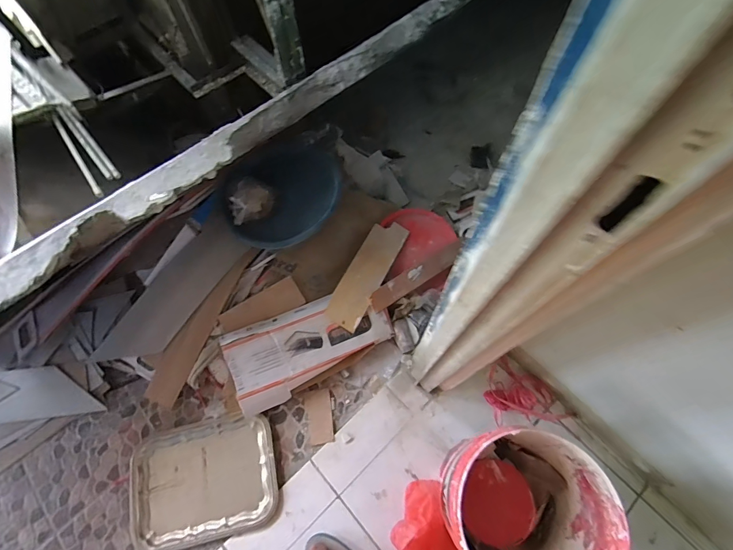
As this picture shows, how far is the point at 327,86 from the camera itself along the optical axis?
1.104 m

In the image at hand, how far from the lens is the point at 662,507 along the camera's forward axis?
100.1 centimetres

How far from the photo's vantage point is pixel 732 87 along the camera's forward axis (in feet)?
0.493

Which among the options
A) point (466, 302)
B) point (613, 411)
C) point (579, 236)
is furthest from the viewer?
point (613, 411)

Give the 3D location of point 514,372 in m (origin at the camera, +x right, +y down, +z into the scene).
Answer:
(0.464, 0.305, 1.141)

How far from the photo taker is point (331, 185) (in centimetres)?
112.9

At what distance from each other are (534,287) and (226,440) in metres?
1.054

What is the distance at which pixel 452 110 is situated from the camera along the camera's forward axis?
4.936ft

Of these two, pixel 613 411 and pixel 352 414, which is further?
pixel 352 414

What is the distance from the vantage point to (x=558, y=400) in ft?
3.574

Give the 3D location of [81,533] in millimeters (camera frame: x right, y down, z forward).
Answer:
(-797, 723, 1022)

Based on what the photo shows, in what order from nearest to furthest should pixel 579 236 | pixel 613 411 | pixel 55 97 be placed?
pixel 579 236 < pixel 613 411 < pixel 55 97

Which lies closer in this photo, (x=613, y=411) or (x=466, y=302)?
(x=466, y=302)

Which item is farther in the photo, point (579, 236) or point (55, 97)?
point (55, 97)

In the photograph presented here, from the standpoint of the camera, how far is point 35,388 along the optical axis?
114.4cm

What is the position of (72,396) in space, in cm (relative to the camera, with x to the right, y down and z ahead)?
(-91.2, 37.8, 113.2)

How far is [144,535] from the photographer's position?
1.003 m

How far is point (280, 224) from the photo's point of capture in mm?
1114

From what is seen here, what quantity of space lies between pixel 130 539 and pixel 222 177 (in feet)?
3.504

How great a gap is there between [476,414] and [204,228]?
102.8 cm

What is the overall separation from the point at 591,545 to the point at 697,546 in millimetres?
513

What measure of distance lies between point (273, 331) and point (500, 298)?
31.78 inches

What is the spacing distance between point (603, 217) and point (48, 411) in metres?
1.520
